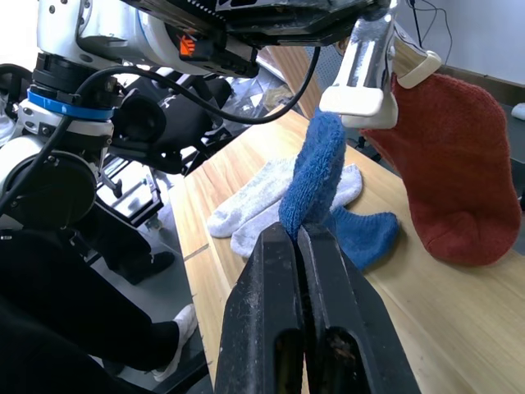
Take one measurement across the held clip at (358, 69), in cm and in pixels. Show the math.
Real size ≈ 4.1 cm
Endpoints: (358, 20), (359, 128)
Size in pixels = √((359 − 358)² + (128 − 20)²) = 108 px
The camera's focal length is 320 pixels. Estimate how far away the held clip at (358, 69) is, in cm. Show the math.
Depth = focal length × real size ÷ size in pixels = 320 × 4.1 ÷ 108 = 12.1 cm
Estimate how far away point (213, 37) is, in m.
0.15
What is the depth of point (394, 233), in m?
0.31
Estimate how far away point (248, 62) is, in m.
0.17
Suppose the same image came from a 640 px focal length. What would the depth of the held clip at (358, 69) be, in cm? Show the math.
Depth = focal length × real size ÷ size in pixels = 640 × 4.1 ÷ 108 = 24.3 cm
